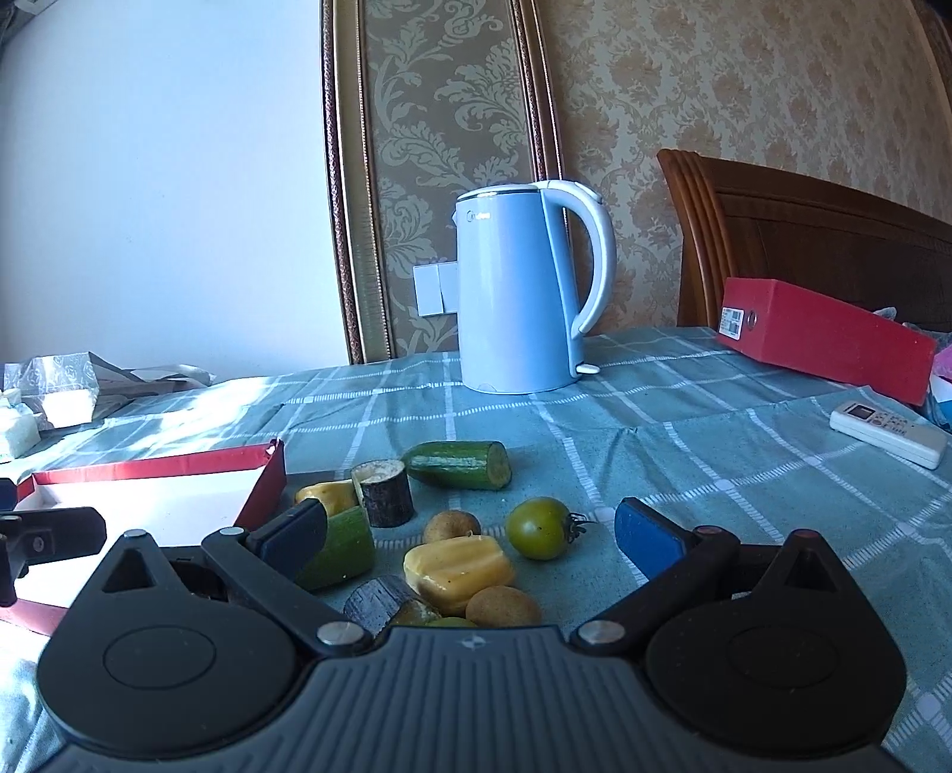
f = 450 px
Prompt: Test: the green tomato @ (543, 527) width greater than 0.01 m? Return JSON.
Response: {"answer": true}

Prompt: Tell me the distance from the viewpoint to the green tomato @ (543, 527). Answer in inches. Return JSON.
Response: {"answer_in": 8.5}

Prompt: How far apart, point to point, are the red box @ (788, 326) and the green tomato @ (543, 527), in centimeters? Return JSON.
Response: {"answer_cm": 39.5}

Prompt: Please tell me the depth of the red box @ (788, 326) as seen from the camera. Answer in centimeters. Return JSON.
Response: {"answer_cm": 40.3}

